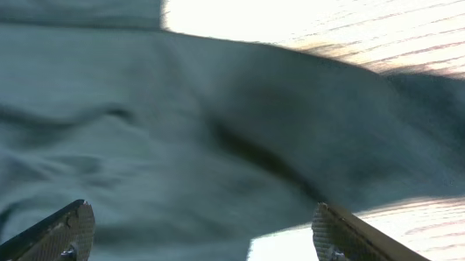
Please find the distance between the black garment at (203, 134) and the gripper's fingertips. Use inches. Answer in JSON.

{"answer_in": 5.4}

